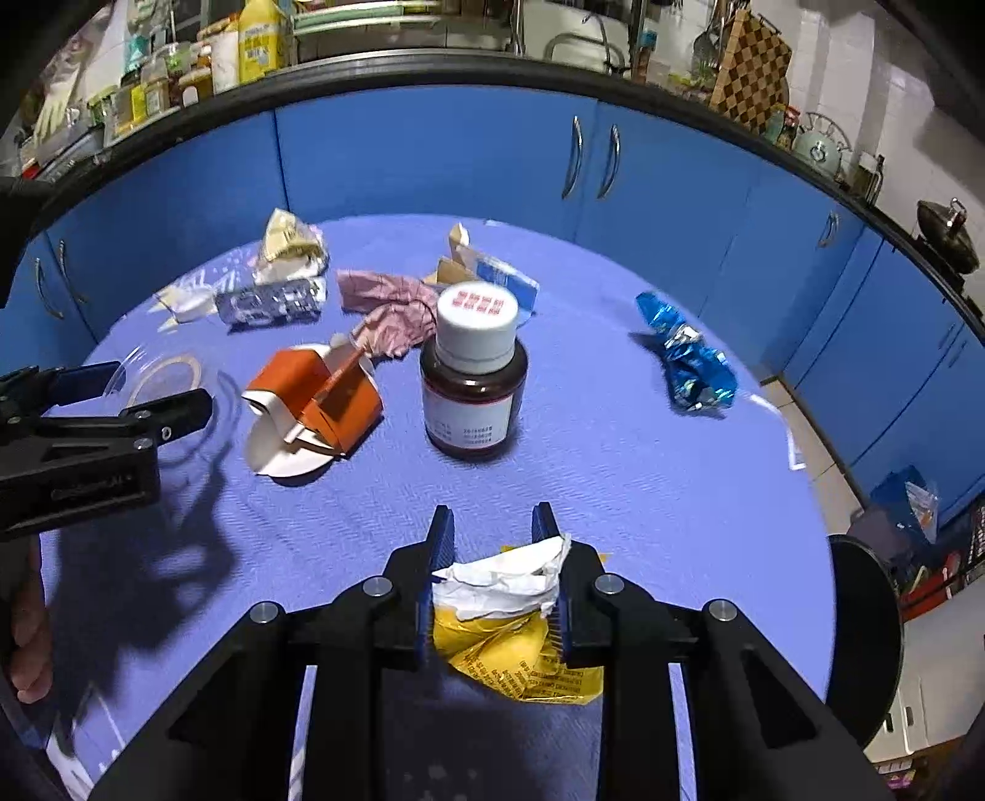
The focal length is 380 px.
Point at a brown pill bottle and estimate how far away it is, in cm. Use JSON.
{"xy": [473, 363], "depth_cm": 13.3}
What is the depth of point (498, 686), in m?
0.084
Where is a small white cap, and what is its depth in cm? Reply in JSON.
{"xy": [477, 312], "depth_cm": 12.8}
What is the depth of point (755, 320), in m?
0.782
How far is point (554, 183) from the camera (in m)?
0.409
